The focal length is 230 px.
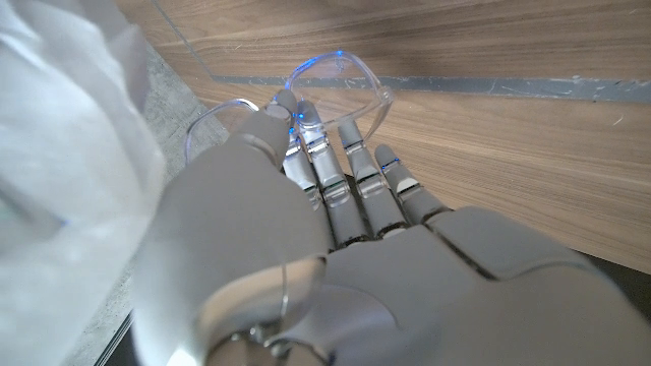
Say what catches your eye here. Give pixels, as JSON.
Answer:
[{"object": "glasses", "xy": [336, 86]}]

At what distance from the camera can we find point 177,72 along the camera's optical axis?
2.240 ft

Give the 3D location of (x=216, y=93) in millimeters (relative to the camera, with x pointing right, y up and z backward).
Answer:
(-302, 255, -654)

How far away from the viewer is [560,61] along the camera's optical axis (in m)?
0.19

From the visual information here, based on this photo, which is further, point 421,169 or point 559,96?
point 421,169

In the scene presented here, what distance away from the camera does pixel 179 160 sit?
0.71 m

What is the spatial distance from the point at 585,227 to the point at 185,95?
0.94m

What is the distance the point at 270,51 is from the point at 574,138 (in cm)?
42.1

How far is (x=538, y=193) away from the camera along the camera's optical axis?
0.31 m

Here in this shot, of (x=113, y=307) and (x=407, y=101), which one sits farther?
(x=113, y=307)

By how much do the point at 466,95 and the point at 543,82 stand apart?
0.07 metres

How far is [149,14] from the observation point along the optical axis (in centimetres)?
51.0

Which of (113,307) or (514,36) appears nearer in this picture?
(514,36)

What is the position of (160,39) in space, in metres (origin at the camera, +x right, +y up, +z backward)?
(-0.407, 0.350, -0.574)

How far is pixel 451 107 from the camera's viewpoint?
28.4 centimetres

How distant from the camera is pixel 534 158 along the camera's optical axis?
277 millimetres

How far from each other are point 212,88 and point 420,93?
1.906 feet

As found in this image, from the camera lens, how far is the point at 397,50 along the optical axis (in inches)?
10.45
